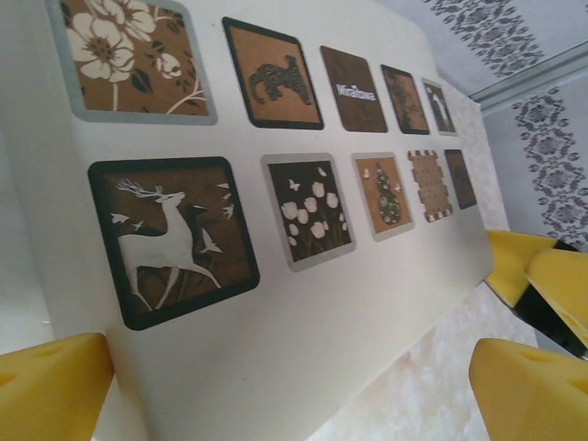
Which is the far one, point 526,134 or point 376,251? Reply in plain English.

Point 526,134, I'd say.

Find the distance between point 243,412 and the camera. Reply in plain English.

93 mm, roughly.

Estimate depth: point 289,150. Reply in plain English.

I'd say 126 mm.

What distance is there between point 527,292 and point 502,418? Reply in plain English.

About 214 mm apart.

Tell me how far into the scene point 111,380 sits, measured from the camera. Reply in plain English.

The depth is 95 mm.

